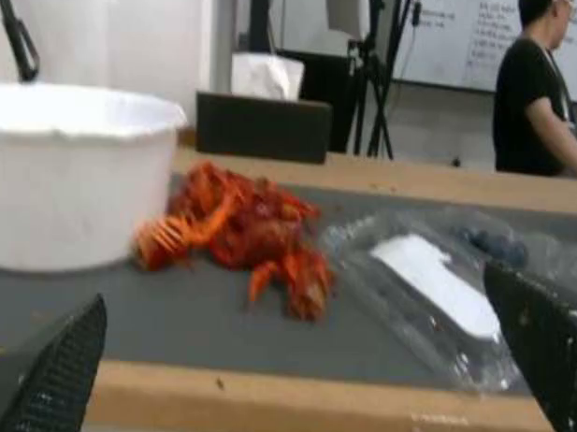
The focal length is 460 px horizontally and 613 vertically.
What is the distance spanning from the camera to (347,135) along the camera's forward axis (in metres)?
2.44

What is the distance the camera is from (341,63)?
104.14 inches

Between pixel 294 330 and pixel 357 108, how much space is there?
6.691 feet

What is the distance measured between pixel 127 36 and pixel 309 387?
2.241 feet

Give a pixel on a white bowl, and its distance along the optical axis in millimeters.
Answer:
(48, 175), 318 millimeters

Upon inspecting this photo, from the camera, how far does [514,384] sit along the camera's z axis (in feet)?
1.01

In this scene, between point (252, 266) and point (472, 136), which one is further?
point (472, 136)

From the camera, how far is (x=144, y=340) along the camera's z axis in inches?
11.54

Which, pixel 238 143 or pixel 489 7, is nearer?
pixel 238 143

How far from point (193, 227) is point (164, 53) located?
0.48 metres

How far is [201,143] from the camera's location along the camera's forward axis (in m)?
0.77

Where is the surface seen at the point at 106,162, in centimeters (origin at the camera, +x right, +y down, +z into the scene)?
(-13.8, -3.0, 33.5)

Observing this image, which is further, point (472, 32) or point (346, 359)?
point (472, 32)

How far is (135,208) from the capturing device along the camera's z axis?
1.207 feet

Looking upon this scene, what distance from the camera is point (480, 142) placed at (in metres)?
2.97

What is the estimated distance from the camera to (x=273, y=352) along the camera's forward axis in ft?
0.99

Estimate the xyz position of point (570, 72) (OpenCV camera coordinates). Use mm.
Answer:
(1577, -599, 2690)

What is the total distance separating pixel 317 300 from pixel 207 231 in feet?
0.40
